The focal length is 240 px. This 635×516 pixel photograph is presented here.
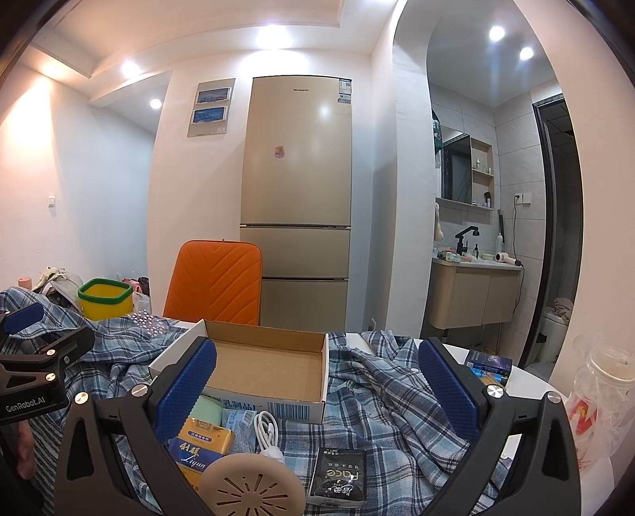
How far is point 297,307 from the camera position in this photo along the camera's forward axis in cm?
115.4

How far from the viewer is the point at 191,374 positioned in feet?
0.26

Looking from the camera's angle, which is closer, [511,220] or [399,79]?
[399,79]

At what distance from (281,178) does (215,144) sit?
830mm

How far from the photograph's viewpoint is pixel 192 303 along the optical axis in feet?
2.37

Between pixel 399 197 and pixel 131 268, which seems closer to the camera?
pixel 399 197

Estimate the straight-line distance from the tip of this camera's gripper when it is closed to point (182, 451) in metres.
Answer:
0.18

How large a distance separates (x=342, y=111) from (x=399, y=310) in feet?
3.56

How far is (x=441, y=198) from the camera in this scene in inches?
59.93

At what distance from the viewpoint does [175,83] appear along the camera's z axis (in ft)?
4.35

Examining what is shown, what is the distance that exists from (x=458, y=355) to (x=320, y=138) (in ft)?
3.41

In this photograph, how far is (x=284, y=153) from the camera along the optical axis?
103.7cm

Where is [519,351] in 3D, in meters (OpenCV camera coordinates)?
(1.571, 0.645, 1.321)

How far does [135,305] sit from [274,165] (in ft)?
7.05

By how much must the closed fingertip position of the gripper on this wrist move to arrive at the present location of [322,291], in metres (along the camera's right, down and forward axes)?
(0.025, 0.073, 1.021)

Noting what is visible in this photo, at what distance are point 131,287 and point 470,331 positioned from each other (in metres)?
2.27

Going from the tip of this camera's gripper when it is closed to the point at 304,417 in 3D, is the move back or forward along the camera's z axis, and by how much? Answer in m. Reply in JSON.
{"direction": "forward", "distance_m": 0.113}

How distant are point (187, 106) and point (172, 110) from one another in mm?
142

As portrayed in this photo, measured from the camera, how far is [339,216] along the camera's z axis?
1.10 metres

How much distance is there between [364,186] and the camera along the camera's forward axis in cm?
159.0

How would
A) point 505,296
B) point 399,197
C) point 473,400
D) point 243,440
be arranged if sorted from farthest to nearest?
point 505,296
point 399,197
point 243,440
point 473,400

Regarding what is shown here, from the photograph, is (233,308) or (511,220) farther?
(511,220)

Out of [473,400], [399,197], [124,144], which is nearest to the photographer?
[473,400]

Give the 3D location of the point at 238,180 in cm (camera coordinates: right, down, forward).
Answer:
(-53.3, -59.4, 151.3)

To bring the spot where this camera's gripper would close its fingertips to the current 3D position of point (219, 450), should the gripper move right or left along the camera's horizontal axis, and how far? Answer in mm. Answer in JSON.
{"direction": "left", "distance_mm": 86}

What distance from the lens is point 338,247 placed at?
3.687ft

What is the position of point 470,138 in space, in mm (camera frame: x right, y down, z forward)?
(1245, -1051, 1481)
